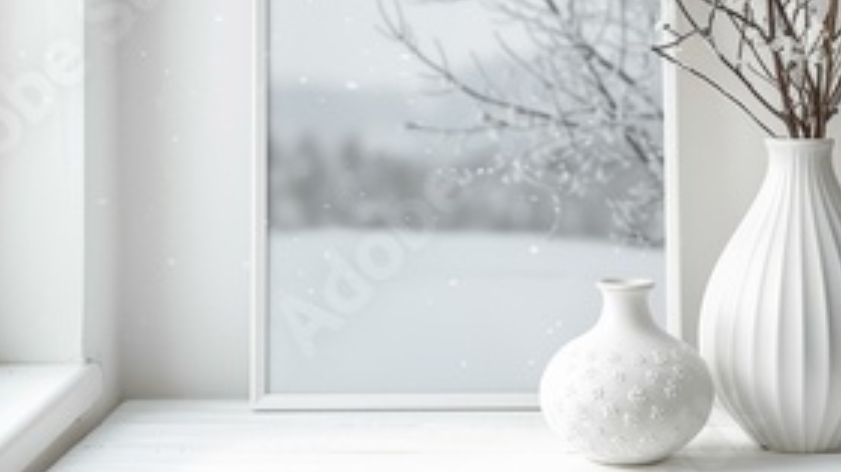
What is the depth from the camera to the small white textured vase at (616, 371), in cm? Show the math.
Edges: (626, 278), (626, 465)
Real size across the line of sight ~ 16.3 cm
Size in the image = 465 - 278 = 187 px
Focal length ~ 1470 px
Depth = focal length * real size / size in the image = 1470 * 16.3 / 187 = 128.1 cm
